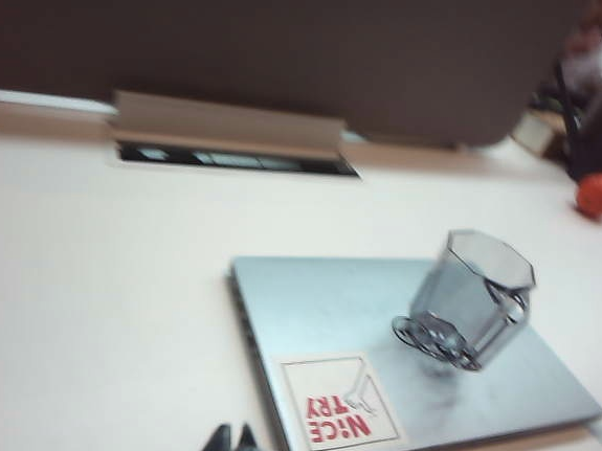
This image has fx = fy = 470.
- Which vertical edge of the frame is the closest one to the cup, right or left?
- right
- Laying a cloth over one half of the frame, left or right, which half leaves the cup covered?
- right
